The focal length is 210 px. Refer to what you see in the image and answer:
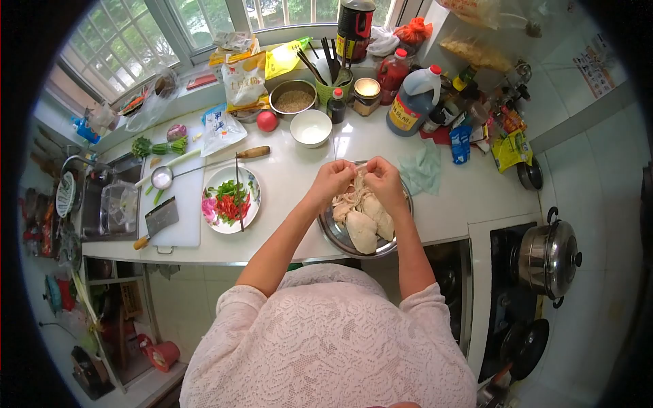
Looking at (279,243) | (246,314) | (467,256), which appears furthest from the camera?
(467,256)

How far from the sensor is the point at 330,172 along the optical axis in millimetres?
394

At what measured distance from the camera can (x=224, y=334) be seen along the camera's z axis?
0.205m

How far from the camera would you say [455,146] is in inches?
24.67

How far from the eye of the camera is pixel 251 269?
344mm

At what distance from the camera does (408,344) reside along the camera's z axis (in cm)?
23.8

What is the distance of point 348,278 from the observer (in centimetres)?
45.6

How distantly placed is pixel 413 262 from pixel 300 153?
464 mm

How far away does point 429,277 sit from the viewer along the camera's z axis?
37.3cm

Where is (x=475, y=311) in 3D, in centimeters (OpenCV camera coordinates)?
(52.1, 36.6, 60.5)

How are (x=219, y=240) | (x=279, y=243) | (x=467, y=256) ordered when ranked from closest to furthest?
(x=279, y=243) → (x=219, y=240) → (x=467, y=256)

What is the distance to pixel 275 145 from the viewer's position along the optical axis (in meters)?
0.637

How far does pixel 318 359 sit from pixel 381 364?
7.6 centimetres

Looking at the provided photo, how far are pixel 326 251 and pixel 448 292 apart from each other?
1.075m

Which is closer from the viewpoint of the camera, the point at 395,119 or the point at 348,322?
the point at 348,322

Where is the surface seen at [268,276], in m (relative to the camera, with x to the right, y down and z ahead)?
(-0.125, 0.112, 0.351)

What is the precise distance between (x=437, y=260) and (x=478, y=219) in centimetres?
63.1

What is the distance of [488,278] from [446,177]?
42.6 cm

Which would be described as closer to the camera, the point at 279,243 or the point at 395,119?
the point at 279,243

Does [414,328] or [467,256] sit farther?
[467,256]

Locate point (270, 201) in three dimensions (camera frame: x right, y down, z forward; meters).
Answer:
(-0.201, -0.039, 0.599)

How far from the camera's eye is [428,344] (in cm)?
22.8

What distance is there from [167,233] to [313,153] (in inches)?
23.38
